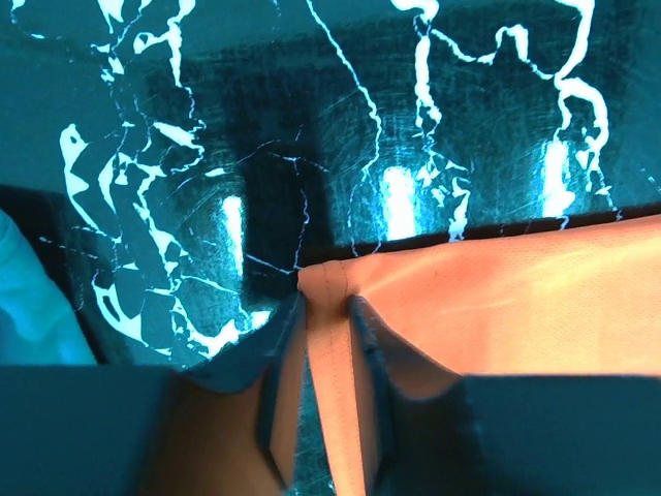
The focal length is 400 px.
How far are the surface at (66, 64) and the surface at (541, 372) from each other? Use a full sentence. The Euclidean distance from the surface at (66, 64) to the surface at (541, 372) measures 206mm.
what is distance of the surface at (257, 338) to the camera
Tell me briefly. From the lens, the surface at (257, 338) is about 98mm away.
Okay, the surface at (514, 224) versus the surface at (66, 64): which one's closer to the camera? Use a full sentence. The surface at (514, 224) and the surface at (66, 64) differ in depth, and the closer of them is the surface at (66, 64).
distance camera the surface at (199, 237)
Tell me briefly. Measured from the camera, the surface at (199, 237) is 141mm away.
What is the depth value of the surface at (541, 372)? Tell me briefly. The depth at the surface at (541, 372) is 170mm.
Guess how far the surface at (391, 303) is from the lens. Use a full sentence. Relative to the camera, the surface at (391, 303) sits at a depth of 153mm.
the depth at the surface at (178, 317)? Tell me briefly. The surface at (178, 317) appears at a camera distance of 151mm.
